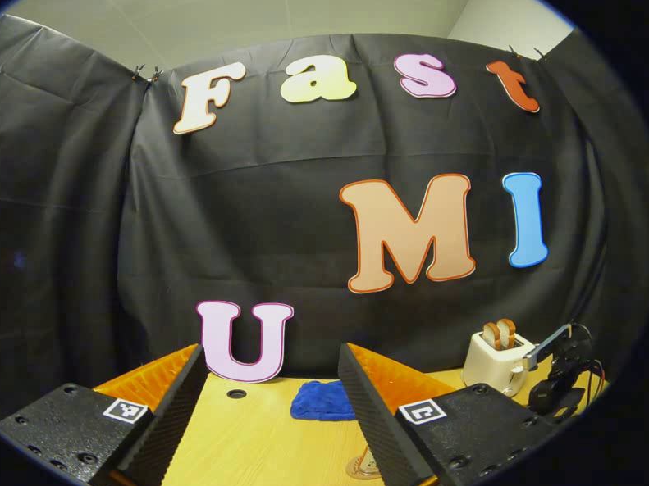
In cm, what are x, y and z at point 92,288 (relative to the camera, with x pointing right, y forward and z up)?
(-68.2, 54.7, -17.0)

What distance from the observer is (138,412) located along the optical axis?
0.056m

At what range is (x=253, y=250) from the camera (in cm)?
67.3

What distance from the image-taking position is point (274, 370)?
635 millimetres

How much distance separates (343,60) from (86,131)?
921 mm

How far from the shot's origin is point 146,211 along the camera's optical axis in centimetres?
69.1

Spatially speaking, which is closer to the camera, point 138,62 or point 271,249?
point 271,249

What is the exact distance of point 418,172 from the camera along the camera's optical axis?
0.641 meters

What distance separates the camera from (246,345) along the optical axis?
0.687m

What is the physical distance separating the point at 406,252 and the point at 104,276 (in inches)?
34.71

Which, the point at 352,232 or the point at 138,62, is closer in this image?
the point at 352,232

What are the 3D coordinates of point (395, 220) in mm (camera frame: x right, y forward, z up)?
(175, 629, 62)

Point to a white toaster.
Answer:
[496, 363]

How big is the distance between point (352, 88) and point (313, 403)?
3.180 ft

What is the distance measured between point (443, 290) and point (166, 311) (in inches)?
32.15

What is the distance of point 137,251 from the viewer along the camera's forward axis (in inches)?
26.48

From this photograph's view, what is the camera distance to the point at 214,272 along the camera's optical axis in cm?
68.8

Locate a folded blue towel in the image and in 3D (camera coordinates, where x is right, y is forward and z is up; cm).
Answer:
(323, 400), at (1.8, 51.2, -41.6)
